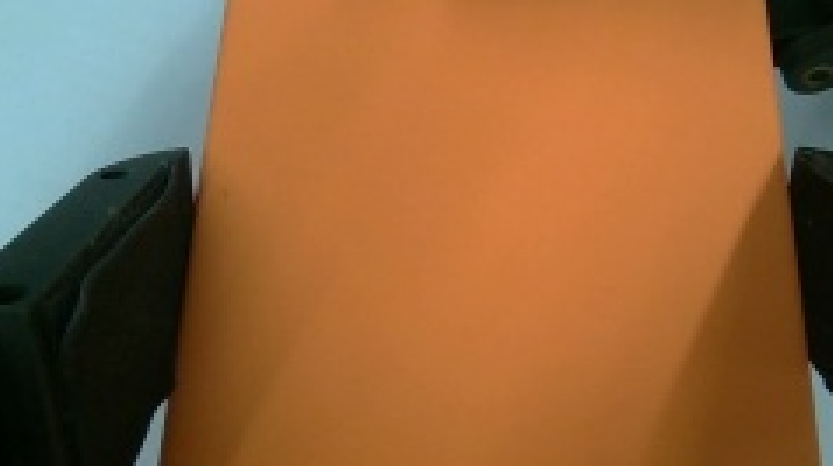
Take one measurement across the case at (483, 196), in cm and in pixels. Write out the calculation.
Physical size ~ 6.7 cm
Edges: (201, 196), (785, 196)
Apparent size = 785 - 201 = 584 px
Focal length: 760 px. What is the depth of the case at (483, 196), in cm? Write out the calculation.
Distance from the camera = focal length * physical size / apparent size = 760 * 6.7 / 584 = 8.7 cm
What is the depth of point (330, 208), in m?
0.09
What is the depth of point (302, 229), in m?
0.09
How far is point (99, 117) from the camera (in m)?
0.20
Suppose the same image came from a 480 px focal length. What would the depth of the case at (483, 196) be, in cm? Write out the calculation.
Distance from the camera = focal length * physical size / apparent size = 480 * 6.7 / 584 = 5.5 cm
